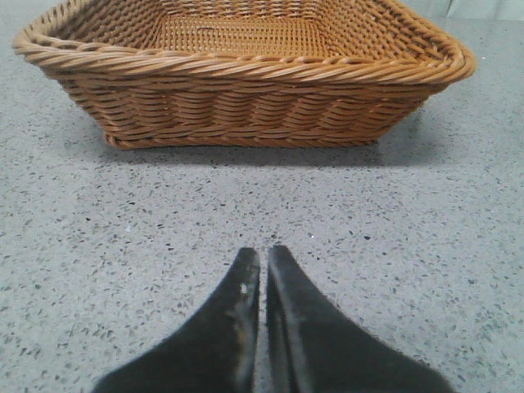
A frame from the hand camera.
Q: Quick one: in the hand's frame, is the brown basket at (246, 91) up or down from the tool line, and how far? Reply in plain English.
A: The gripper's vertical error to the brown basket at (246, 91), expressed in its own frame, is 43 mm up.
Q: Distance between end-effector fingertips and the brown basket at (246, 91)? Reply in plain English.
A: The Euclidean distance from the gripper fingertips to the brown basket at (246, 91) is 116 mm.
